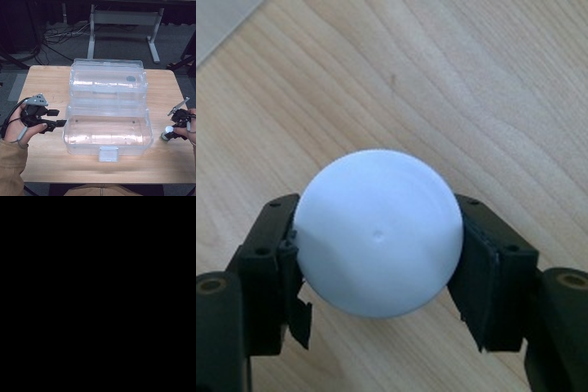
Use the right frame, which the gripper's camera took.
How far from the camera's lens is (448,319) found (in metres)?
0.15

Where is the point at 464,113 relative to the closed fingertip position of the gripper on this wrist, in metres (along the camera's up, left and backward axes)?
(0.041, -0.036, -0.040)

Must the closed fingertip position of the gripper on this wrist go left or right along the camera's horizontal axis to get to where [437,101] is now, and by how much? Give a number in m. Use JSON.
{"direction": "right", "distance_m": 0.025}

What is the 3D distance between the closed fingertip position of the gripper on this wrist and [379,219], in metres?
0.03

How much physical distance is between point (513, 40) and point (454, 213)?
10.2 cm

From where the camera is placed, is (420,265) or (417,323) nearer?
(420,265)

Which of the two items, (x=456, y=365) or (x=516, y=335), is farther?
(x=456, y=365)

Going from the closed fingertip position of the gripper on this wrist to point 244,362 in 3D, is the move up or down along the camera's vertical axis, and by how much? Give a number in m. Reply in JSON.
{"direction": "down", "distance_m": 0.017}

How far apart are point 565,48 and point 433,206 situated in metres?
0.11

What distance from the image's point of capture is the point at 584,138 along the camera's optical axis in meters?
0.16

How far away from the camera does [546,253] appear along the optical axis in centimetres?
15.9

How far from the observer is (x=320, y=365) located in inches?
5.91

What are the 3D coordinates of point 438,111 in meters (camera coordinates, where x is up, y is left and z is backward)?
(0.035, -0.019, -0.151)

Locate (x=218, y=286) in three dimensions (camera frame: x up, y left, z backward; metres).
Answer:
(-0.017, 0.033, -0.064)

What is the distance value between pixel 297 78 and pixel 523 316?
0.391 feet

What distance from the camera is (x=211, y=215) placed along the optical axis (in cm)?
14.2

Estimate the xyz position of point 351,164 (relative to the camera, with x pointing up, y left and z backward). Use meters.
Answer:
(0.007, 0.010, -0.083)

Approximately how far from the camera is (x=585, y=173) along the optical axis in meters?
0.16

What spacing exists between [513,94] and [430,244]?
0.10m

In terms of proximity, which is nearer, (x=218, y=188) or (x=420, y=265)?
(x=420, y=265)

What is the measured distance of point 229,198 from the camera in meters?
0.14

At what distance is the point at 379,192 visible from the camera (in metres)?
0.08

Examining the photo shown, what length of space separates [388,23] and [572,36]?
0.248 ft

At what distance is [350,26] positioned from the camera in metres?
0.14

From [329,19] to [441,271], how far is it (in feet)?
0.38
